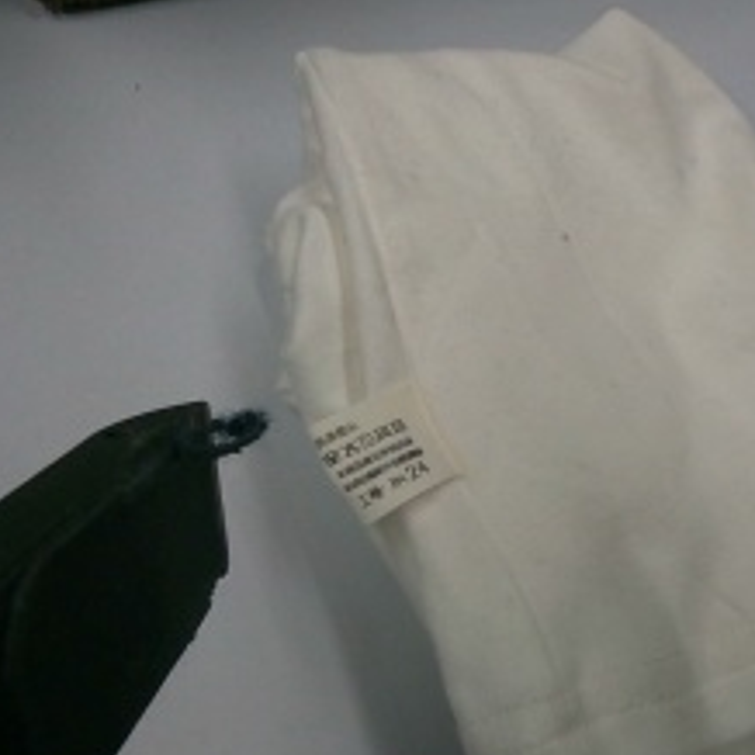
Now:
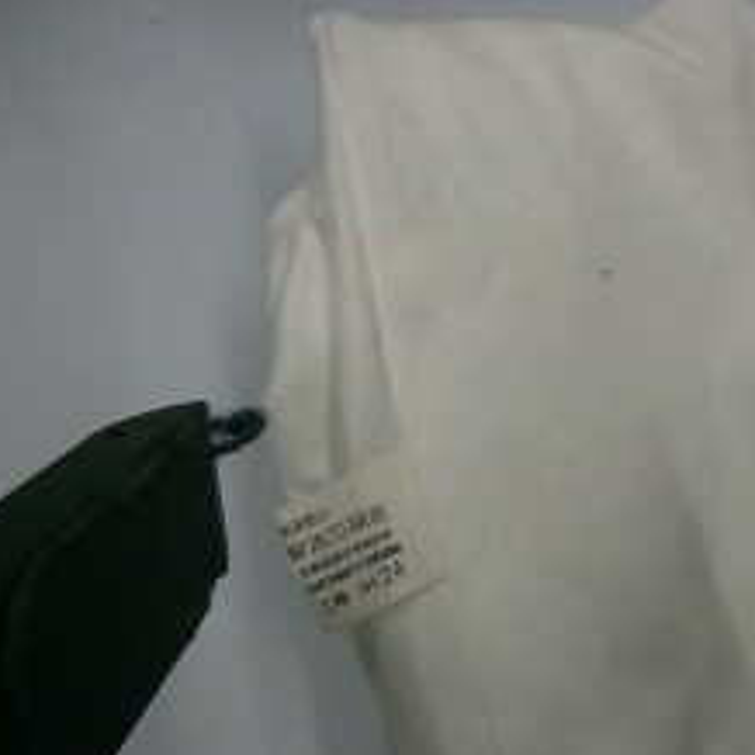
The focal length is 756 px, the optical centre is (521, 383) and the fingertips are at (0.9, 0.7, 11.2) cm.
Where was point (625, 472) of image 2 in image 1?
[603, 383]
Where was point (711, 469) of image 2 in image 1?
[674, 382]
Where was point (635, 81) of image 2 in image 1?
[570, 91]
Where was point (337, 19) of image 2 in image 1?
[320, 51]
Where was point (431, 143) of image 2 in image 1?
[411, 137]
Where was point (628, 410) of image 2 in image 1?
[598, 337]
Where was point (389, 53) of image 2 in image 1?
[368, 73]
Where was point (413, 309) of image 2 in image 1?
[412, 262]
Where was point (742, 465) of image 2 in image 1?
[699, 379]
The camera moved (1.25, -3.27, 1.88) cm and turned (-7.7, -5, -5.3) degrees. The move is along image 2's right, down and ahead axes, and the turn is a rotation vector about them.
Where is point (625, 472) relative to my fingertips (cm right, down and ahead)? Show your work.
Same point in image 1: (603, 383)
Lens distortion: small
Without the rotation = (603, 383) rotated by (7.7, 5, 5.3) degrees = (676, 291)
Parallax in y = 291 - 472 = -181 px
Pixels from centre = 291 - 383 = -92 px
Depth = (focal length · move down - pixels from centre · move ahead) / parallax = (756 · (-3.27) - (-92) · 1.88) / (-181) = (-2472.12 - (-172.96)) / (-181) = -2299.16 / (-181) = 12.7 cm
Right of the camera = (x - centre x) · depth / focal length = (625 - 521) · 12.7 / 756 = 1.7 cm
Down from the camera = (y - centre y) · depth / focal length = (472 - 383) · 12.7 / 756 = 1.5 cm
From the fingertips = (right, down, depth) - fingertips = (1.7, 1.5, 12.7) - (0.9, 0.7, 11.2) = (0.8, 0.8, 1.5) cm
Between the fingers? maybe
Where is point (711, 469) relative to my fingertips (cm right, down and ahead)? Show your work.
Same point in image 1: (674, 382)
Lens distortion: small
Without the rotation = (674, 382) rotated by (7.7, 5, 5.3) degrees = (750, 296)
Parallax in y = 296 - 469 = -173 px
Pixels from centre = 296 - 383 = -87 px
Depth = (focal length · move down - pixels from centre · move ahead) / parallax = (756 · (-3.27) - (-87) · 1.88) / (-173) = (-2472.12 - (-163.56)) / (-173) = -2308.56 / (-173) = 13.3 cm
Right of the camera = (x - centre x) · depth / focal length = (711 - 521) · 13.3 / 756 = 3.3 cm
Down from the camera = (y - centre y) · depth / focal length = (469 - 383) · 13.3 / 756 = 1.5 cm
From the fingertips = (right, down, depth) - fingertips = (3.3, 1.5, 13.3) - (0.9, 0.7, 11.2) = (2.4, 0.8, 2.1) cm
Between the fingers? no
